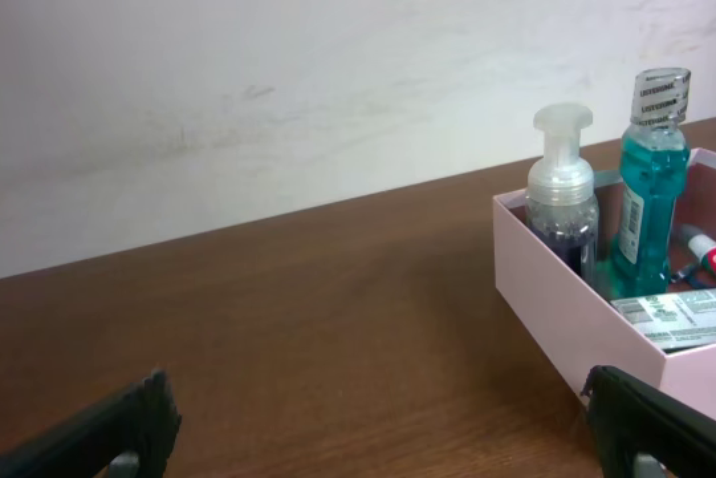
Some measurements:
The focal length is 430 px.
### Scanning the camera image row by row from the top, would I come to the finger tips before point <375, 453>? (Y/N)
Y.

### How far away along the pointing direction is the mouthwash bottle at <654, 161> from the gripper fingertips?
Still 215 mm.

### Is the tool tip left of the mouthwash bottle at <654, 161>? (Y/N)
Y

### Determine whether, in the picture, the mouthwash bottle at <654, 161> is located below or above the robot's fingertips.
The mouthwash bottle at <654, 161> appears above the robot's fingertips in the picture.

